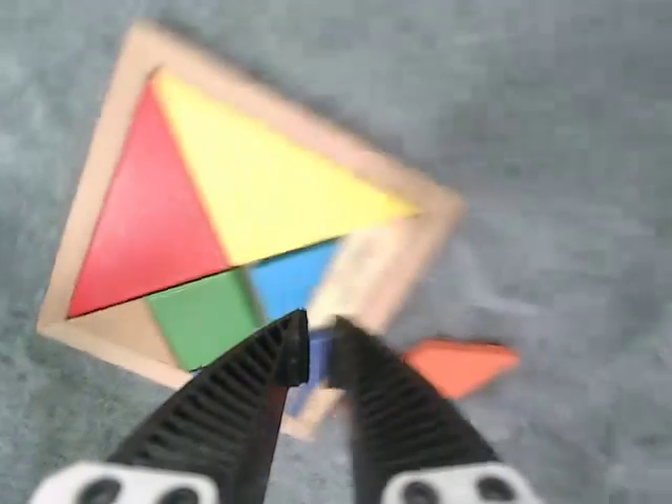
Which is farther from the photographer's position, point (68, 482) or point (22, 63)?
point (22, 63)

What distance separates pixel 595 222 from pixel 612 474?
0.126 meters

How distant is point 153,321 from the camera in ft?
0.620

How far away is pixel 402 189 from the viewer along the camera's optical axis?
16.4 centimetres

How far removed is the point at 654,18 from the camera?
151 millimetres

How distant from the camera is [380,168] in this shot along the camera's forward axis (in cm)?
16.2

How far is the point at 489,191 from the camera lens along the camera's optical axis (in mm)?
173

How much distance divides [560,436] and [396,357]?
0.475 feet

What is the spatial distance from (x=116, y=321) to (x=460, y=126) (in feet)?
0.492

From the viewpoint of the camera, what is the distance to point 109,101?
0.517 ft

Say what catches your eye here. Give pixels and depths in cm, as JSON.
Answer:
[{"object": "red triangle", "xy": [147, 232], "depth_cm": 17.2}, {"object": "yellow triangle", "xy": [263, 179], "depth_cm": 16.5}, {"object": "green square", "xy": [206, 316], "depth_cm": 18.2}]

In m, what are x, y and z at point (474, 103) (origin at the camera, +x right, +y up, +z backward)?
(0.044, 0.051, -0.162)

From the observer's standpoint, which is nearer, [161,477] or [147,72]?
[161,477]

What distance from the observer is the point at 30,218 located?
0.183 m

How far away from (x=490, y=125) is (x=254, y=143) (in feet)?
0.268

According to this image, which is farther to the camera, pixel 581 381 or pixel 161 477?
pixel 581 381

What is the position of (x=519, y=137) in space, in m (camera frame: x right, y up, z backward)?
(0.060, 0.040, -0.166)

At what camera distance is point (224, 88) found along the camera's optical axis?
0.506 ft
